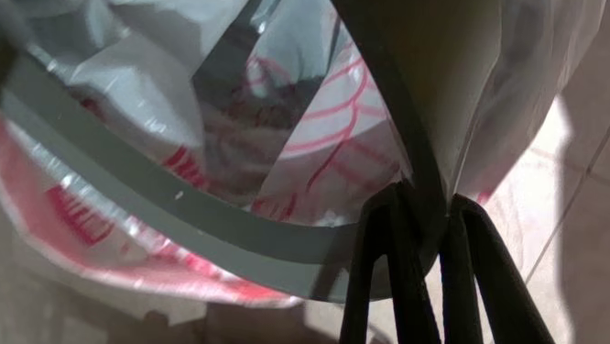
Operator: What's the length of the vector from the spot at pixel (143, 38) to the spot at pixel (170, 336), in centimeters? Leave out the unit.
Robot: 55.6
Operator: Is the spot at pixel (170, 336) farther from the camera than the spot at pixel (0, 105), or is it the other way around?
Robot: spot at pixel (170, 336)
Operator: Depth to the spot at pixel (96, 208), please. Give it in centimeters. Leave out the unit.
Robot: 25.9
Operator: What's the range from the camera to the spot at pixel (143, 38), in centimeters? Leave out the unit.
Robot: 26.1
